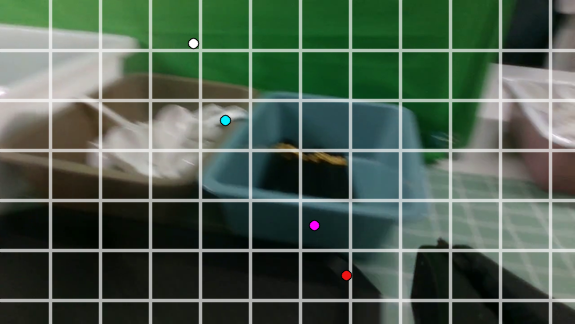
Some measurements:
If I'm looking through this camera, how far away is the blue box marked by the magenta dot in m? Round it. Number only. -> 0.41
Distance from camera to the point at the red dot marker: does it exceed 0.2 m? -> Yes
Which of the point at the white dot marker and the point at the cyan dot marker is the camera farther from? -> point at the white dot marker
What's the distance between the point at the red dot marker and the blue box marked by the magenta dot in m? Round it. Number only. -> 0.06
